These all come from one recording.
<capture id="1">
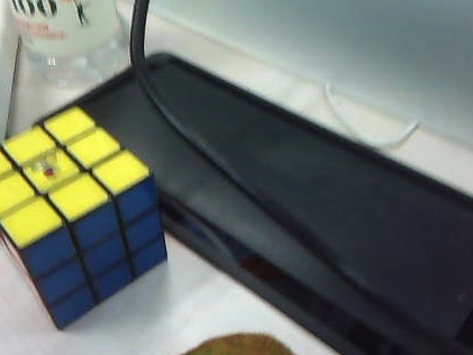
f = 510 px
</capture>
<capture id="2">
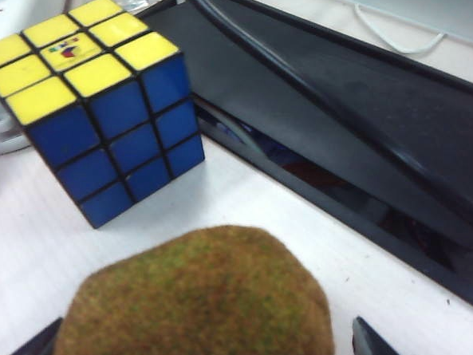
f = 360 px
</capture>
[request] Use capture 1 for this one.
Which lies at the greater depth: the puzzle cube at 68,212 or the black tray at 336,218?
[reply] The black tray
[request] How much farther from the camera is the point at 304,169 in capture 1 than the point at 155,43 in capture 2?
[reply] 0.139 m
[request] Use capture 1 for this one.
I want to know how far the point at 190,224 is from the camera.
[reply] 0.243 m
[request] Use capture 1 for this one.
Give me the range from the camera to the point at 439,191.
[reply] 0.254 m
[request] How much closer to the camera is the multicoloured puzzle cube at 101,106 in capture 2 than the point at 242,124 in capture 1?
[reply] 0.177 m
